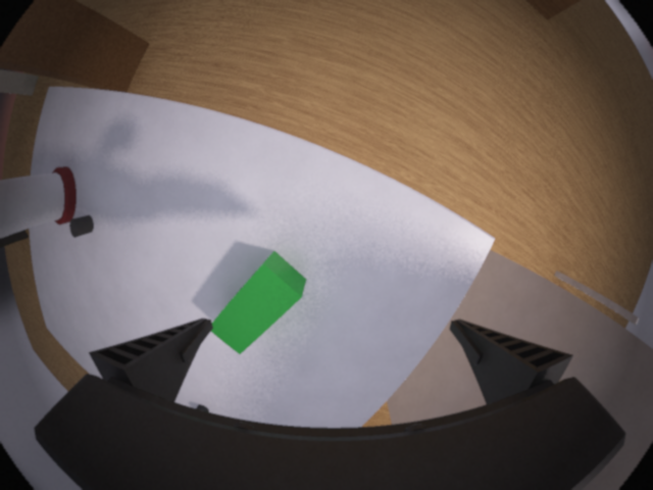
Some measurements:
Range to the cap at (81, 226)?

Approximately 189 mm.

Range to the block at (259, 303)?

Approximately 188 mm.

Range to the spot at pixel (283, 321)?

Approximately 234 mm.

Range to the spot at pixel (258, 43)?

Approximately 742 mm.

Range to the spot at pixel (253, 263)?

Approximately 219 mm.

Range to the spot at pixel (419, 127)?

Approximately 832 mm.

